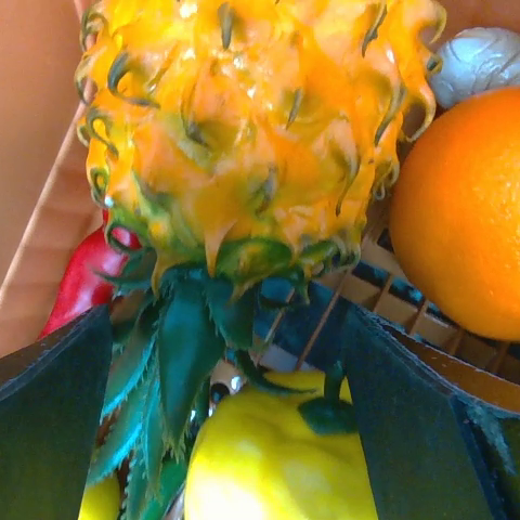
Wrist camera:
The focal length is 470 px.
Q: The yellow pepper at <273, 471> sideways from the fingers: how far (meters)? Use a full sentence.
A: The TCP must translate sideways to align with the yellow pepper at <273, 471>, by 0.013 m right.
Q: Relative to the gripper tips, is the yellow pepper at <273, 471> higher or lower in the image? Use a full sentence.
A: The yellow pepper at <273, 471> is lower in the image.
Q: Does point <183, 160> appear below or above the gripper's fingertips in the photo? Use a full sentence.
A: In the photo, point <183, 160> is above the gripper's fingertips.
